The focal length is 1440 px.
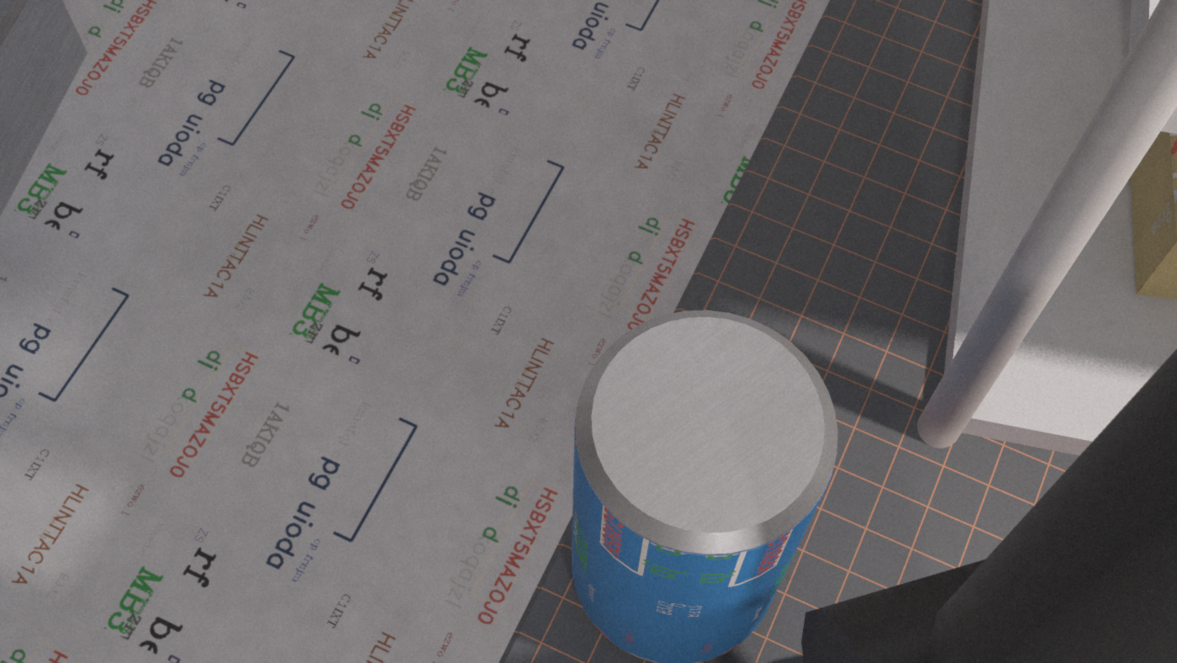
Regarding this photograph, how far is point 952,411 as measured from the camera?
460 millimetres

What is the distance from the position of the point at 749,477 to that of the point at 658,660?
0.117 m

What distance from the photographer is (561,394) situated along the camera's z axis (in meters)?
1.240

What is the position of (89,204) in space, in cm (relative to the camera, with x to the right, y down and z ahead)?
(-45.5, -11.5, 131.5)

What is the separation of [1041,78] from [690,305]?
0.530 ft

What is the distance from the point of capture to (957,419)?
46.5cm

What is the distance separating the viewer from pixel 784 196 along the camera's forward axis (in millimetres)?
530

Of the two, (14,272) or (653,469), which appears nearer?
(653,469)

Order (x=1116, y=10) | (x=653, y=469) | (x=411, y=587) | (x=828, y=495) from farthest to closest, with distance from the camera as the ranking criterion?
(x=411, y=587)
(x=1116, y=10)
(x=828, y=495)
(x=653, y=469)

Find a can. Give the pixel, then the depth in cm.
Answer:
(694, 481), 35.1 cm

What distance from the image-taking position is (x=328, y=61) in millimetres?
1390

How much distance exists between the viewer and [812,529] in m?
0.474

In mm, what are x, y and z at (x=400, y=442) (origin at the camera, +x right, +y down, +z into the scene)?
(-159, 94, 1218)

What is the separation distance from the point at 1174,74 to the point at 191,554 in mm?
1007

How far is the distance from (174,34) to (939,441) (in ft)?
3.627

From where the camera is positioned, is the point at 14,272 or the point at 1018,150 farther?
the point at 14,272

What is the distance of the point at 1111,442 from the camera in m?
0.195

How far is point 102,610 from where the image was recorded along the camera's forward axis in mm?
1150
